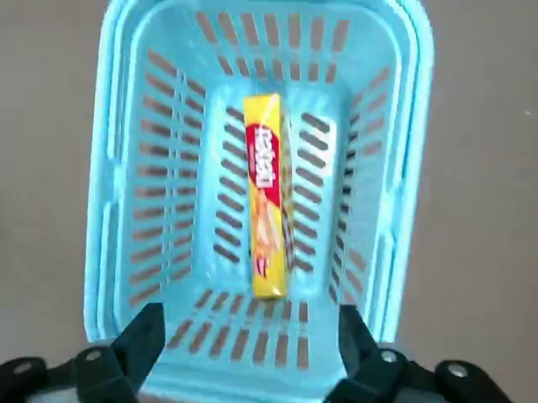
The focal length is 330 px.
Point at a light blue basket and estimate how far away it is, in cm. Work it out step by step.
Pixel: (126, 168)
Opposite edges: (89, 191), (415, 206)
Size in the image = √((415 − 89)² + (206 − 191)²) = 326 px
True size ≈ 23.5 cm
Distance from the camera = focal length × true size ÷ size in the image = 330 × 23.5 ÷ 326 = 23.8 cm
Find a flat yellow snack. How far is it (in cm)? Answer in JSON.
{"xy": [265, 206], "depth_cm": 31.2}
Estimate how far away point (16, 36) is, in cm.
42.2
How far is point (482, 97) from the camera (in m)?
0.377
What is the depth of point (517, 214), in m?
0.382
